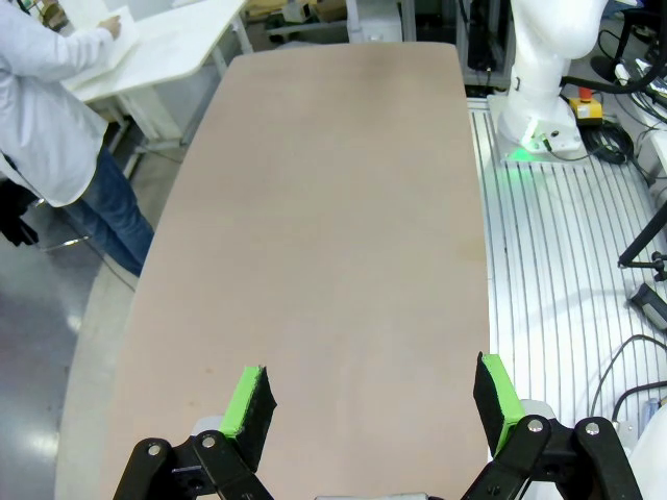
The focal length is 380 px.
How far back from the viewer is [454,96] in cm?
73.6

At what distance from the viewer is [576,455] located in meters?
0.076

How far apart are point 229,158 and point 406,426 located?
60.1 centimetres

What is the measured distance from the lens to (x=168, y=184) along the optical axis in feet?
6.526

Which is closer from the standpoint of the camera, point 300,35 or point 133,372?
point 133,372

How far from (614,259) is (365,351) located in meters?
0.579

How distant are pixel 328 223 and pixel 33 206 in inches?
109.61

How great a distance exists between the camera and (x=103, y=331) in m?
1.631

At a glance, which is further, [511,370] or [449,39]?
[449,39]

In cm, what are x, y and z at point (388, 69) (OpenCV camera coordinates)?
(12.6, -44.3, 81.1)

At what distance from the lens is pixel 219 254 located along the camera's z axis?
24.98 inches

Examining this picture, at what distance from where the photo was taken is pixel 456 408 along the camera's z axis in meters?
0.459

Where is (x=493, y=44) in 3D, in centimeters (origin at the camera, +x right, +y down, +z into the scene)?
(103.9, -139.3, 204.9)

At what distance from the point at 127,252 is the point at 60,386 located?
35.22 inches

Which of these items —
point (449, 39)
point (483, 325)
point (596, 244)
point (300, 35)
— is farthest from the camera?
point (300, 35)

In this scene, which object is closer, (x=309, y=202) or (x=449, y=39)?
(x=309, y=202)

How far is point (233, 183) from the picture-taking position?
70.8 cm

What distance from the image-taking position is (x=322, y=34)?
233.1cm

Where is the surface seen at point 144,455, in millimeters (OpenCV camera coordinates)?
(-51, 53, 82)

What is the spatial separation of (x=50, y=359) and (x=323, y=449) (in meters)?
1.939

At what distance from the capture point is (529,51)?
2.040ft

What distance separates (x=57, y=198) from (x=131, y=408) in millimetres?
751

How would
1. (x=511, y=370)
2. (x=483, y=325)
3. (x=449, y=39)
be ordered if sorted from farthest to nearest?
(x=449, y=39) → (x=511, y=370) → (x=483, y=325)
